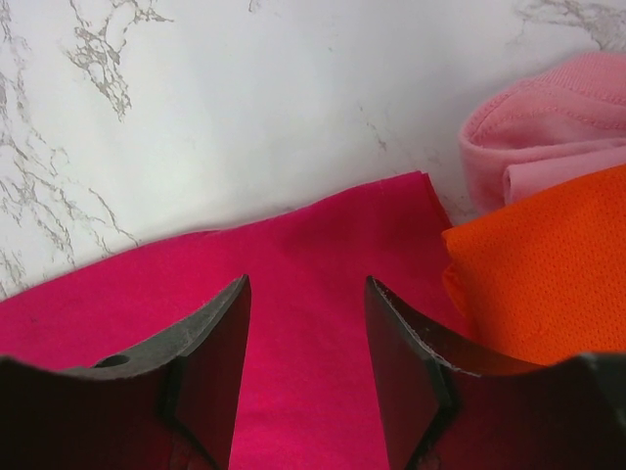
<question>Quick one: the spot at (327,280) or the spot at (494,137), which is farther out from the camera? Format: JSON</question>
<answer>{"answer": "spot at (327,280)"}</answer>
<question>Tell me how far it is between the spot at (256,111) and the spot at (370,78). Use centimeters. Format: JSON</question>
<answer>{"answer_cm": 5.2}</answer>
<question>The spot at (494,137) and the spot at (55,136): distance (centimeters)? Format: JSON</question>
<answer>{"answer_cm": 22.7}</answer>
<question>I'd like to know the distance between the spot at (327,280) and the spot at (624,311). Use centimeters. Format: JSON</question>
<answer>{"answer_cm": 10.6}</answer>
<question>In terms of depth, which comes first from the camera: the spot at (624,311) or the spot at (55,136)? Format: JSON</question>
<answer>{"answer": "spot at (624,311)"}</answer>
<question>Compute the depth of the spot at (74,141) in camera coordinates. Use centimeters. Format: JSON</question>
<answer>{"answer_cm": 21.1}</answer>
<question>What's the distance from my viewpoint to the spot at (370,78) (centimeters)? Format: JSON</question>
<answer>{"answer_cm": 15.4}</answer>
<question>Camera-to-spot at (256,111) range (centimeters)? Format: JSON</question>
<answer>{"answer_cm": 17.3}</answer>
